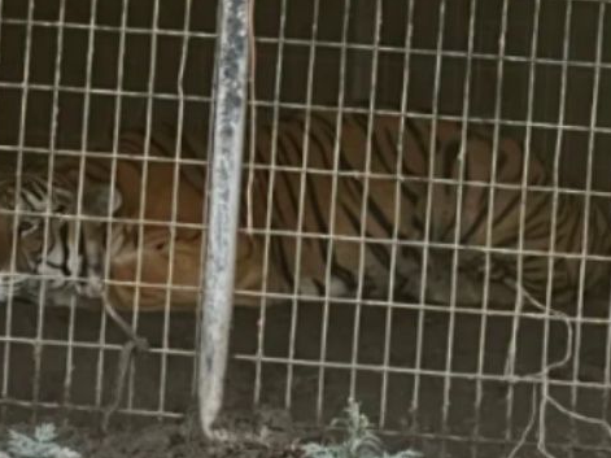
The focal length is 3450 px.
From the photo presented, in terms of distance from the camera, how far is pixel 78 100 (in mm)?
15868

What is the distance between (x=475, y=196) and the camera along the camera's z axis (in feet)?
47.7

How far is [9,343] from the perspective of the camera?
9916mm

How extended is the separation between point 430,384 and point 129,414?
5.62ft

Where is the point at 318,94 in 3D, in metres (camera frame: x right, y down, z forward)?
(0.06, -0.62, 15.84)

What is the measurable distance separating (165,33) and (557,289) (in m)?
6.13

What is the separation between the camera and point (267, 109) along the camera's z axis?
1527 cm

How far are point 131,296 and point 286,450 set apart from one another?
4.12m

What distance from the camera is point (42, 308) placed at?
31.7 ft

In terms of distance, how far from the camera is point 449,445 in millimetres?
9773

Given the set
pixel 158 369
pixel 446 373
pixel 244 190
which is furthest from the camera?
pixel 244 190

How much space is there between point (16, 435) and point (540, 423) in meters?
1.88

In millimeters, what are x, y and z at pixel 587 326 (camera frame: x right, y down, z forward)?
(1050, 363, 12875)

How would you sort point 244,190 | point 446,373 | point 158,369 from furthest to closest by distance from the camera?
point 244,190
point 158,369
point 446,373

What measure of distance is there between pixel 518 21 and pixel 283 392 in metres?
5.28

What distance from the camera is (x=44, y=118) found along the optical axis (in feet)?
51.2

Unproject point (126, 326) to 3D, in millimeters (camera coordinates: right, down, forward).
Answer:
(-534, 290, 10293)

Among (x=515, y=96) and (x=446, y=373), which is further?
(x=515, y=96)

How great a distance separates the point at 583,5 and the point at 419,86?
87 centimetres

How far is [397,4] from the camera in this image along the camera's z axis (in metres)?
15.4

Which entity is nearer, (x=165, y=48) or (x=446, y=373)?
(x=446, y=373)

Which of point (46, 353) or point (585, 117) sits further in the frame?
point (585, 117)

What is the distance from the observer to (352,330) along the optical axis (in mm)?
12479
